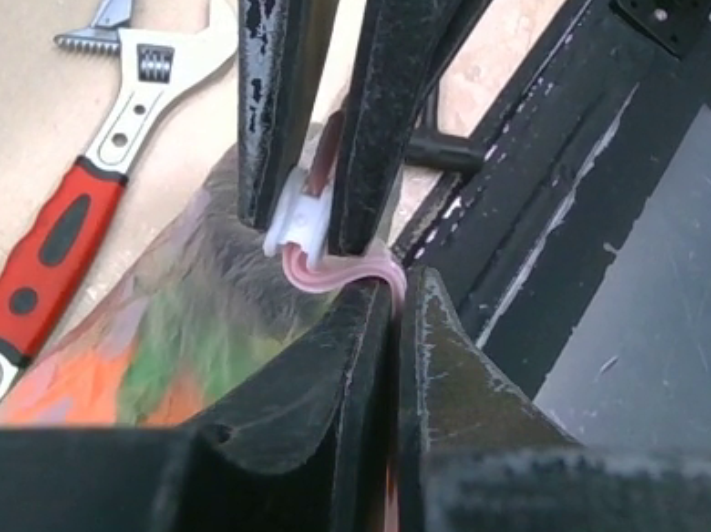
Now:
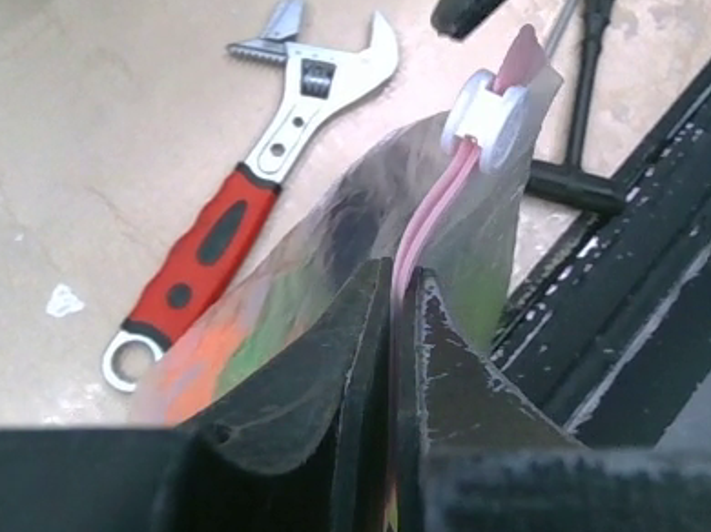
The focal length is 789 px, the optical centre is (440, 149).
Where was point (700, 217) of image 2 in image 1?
[560, 167]
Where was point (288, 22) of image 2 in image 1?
[119, 8]
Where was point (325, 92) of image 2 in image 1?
[165, 76]
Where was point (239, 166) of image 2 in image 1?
[79, 160]
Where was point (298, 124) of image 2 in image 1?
[139, 112]
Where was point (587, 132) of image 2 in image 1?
[441, 94]
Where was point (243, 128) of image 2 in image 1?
[80, 121]
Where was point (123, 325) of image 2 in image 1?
out of view
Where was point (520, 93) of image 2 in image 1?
moved
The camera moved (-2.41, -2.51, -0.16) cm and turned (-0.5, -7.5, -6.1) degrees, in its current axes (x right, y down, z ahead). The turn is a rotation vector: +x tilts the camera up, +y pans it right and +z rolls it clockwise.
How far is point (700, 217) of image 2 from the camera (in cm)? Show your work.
Match in image 1: (560, 167)
Lens distortion: small
Corrected for the turn = (560, 167) rotated by (0.5, 7.5, 6.1) degrees = (666, 179)
Parallax in y = 179 - 217 = -38 px
Pixels from centre = 179 - 149 = 30 px
Depth = (focal length * move down - pixels from centre * move ahead) / parallax = (789 * (-2.51) - 30 * (-0.16)) / (-38) = (-1980.39 - (-4.8)) / (-38) = -1975.59 / (-38) = 52.0 cm
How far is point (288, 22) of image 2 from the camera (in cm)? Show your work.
Match in image 1: (119, 8)
Lens distortion: small
Corrected for the turn = (119, 8) rotated by (0.5, 7.5, 6.1) degrees = (249, -20)
Parallax in y = -20 - 22 = -42 px
Pixels from centre = -20 - 149 = -169 px
Depth = (focal length * move down - pixels from centre * move ahead) / parallax = (789 * (-2.51) - (-169) * (-0.16)) / (-42) = (-1980.39 - 27.04) / (-42) = -2007.43 / (-42) = 47.8 cm
